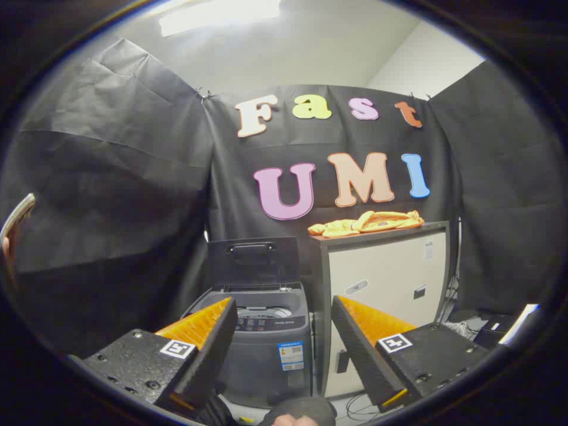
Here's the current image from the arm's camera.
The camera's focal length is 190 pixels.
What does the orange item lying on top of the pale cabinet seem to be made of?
Fabric
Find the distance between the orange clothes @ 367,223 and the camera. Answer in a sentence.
From the lens, the orange clothes @ 367,223 are about 494 millimeters away.
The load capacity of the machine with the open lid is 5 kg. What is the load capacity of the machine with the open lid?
5 kg
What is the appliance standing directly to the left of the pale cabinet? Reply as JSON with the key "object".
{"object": "washing machine"}
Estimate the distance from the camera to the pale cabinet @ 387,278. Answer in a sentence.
The camera sees the pale cabinet @ 387,278 at a depth of 393 millimeters.
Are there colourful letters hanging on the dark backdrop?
Yes, colourful letters are hanging on the dark backdrop.
